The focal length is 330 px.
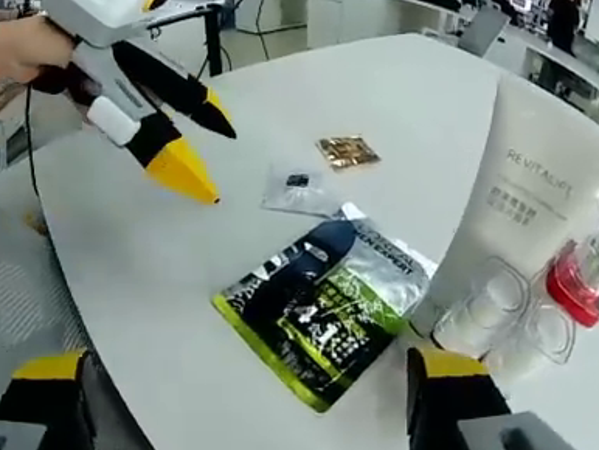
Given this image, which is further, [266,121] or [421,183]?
[266,121]

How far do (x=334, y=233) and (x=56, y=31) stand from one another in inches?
10.70

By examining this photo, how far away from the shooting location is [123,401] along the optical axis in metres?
0.174

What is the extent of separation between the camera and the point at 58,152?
0.362 metres

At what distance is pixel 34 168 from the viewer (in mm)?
336

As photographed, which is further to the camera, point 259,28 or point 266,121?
point 259,28

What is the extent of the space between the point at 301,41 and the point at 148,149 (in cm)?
347.3

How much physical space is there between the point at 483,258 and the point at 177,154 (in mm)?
159

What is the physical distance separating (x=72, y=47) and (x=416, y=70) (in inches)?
26.87

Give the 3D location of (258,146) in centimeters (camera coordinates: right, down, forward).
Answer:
(-4.8, -9.4, 38.3)

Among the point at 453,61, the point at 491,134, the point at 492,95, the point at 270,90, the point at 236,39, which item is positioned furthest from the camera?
the point at 236,39

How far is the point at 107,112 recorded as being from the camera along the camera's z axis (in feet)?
0.468

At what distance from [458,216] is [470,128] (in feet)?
0.783

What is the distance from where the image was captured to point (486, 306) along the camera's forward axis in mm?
113

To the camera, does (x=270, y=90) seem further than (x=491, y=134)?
Yes

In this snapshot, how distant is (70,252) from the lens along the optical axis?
0.253 m

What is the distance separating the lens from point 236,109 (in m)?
0.449

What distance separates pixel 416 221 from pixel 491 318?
20.7cm

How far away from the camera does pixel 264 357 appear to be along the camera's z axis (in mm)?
209

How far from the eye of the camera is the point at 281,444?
0.169 metres

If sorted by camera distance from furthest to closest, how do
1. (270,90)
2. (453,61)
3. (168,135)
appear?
(453,61), (270,90), (168,135)

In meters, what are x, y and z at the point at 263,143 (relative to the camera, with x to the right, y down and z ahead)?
(-0.043, -0.099, 0.388)

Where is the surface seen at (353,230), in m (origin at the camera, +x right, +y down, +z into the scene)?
(0.049, 0.005, 0.295)
